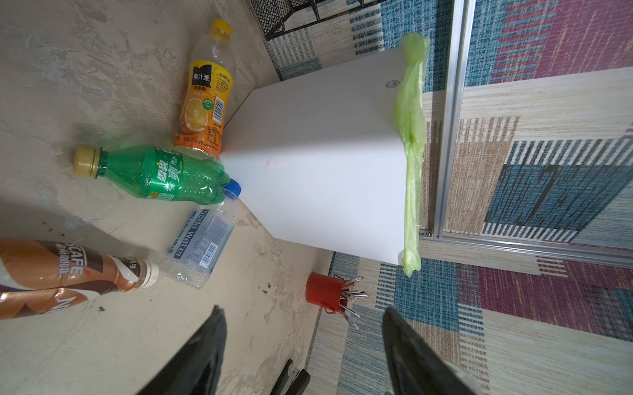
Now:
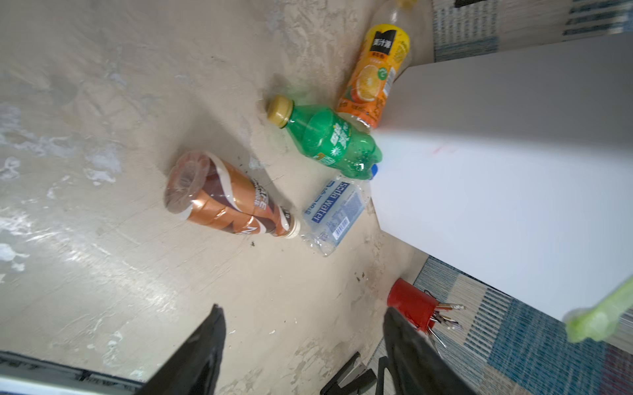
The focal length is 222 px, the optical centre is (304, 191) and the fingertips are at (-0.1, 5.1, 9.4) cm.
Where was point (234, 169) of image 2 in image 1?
[18, 243]
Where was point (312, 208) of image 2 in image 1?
[175, 245]
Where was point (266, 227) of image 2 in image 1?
[96, 290]
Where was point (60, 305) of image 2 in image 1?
out of view
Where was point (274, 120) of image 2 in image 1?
[80, 172]
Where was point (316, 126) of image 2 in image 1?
[141, 167]
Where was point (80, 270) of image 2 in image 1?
out of view
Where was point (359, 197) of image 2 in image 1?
[222, 219]
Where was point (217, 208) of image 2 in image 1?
out of view
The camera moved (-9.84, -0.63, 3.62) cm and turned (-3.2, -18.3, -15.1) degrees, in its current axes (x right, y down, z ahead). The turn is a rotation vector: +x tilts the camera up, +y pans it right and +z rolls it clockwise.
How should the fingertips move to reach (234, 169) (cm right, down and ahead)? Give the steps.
In image 1: (18, 243)
Lens distortion: small
Without the rotation = (18, 243) rotated by (3.2, 18.3, 15.1) degrees = (154, 170)
Shift in x = 154 − 234 = -80 px
Pixels from centre = 154 − 304 = -150 px
Depth = (focal length × move right − pixels from centre × move ahead) ÷ shift = (222 × (-9.84) − (-150) × 3.62) ÷ (-80) = (-2184.48 − (-543)) ÷ (-80) = -1641.48 ÷ (-80) = 20.5 cm
Right of the camera = (x − centre x) × depth ÷ focal length = (234 − 304) × 20.5 ÷ 222 = -6.5 cm
Down from the camera = (y − centre y) × depth ÷ focal length = (169 − 191) × 20.5 ÷ 222 = -2.0 cm
Offset = (right, down, depth) − fingertips = (-6.5, -2.0, 20.5) − (-0.1, 5.1, 9.4) = (-6.4, -7.1, 11.1) cm
Between the fingers? no
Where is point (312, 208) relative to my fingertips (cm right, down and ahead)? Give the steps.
In image 1: (175, 245)
Lens distortion: small
Without the rotation = (175, 245) rotated by (3.2, 18.3, 15.1) degrees = (251, 204)
Shift in x = 251 − 312 = -61 px
Pixels from centre = 251 − 304 = -53 px
Depth = (focal length × move right − pixels from centre × move ahead) ÷ shift = (222 × (-9.84) − (-53) × 3.62) ÷ (-61) = (-2184.48 − (-191.86)) ÷ (-61) = -1992.62 ÷ (-61) = 32.7 cm
Right of the camera = (x − centre x) × depth ÷ focal length = (312 − 304) × 32.7 ÷ 222 = 1.2 cm
Down from the camera = (y − centre y) × depth ÷ focal length = (208 − 191) × 32.7 ÷ 222 = 2.5 cm
Offset = (right, down, depth) − fingertips = (1.2, 2.5, 32.7) − (-0.1, 5.1, 9.4) = (1.3, -2.6, 23.3) cm
Between the fingers? no
